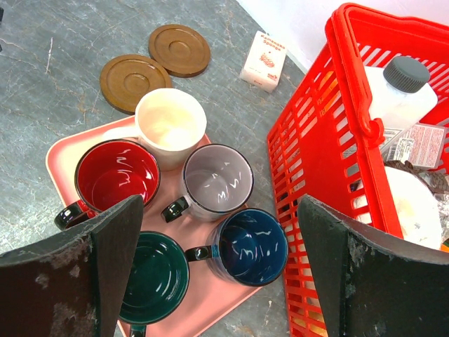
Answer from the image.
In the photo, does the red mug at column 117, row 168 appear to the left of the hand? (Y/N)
Y
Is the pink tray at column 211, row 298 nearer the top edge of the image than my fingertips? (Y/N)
N
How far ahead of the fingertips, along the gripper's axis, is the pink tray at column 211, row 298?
1.7 centimeters
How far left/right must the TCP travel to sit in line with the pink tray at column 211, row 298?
left 1.3 centimeters
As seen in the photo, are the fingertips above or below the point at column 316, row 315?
above
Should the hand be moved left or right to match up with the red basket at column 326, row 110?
right
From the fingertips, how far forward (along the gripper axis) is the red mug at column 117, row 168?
14.6 centimeters
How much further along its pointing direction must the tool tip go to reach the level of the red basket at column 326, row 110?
16.1 centimeters
